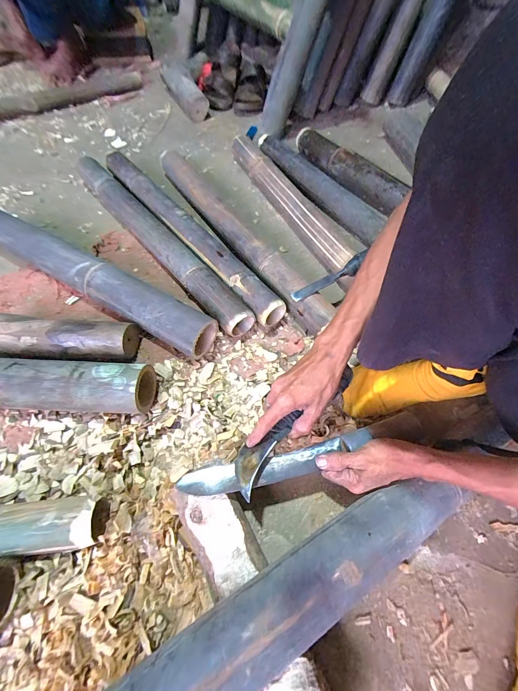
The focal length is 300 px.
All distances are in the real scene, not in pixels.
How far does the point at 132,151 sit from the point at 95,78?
0.489 metres

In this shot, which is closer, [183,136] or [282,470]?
[282,470]

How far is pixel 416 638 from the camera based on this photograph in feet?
1.157

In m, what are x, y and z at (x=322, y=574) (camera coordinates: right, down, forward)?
(0.063, 0.227, 0.294)

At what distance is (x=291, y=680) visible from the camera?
0.964 feet

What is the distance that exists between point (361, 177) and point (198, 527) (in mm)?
782

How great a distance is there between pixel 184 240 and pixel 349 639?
0.675 meters

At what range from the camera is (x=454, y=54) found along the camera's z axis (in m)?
0.856

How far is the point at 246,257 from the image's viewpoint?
0.602 m

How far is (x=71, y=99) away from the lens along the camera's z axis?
1.008 metres

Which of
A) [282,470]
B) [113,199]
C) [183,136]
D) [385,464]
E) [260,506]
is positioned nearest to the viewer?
[385,464]

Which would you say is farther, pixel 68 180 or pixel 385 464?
pixel 68 180

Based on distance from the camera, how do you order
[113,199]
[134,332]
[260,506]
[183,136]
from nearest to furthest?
[260,506]
[134,332]
[113,199]
[183,136]

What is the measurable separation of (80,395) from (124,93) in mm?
1152

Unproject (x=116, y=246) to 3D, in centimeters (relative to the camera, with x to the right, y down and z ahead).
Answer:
(-30.9, -21.5, 64.1)

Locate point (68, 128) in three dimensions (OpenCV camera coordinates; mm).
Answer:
(-600, -683, 933)

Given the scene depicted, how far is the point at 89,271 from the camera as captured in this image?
0.524m

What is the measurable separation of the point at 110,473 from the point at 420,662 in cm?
44.1

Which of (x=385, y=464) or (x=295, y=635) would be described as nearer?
(x=295, y=635)

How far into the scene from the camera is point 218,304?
1.699ft

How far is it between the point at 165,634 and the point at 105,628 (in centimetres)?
6.7

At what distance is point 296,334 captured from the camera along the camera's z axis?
1.820 feet

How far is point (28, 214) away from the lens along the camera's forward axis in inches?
28.45
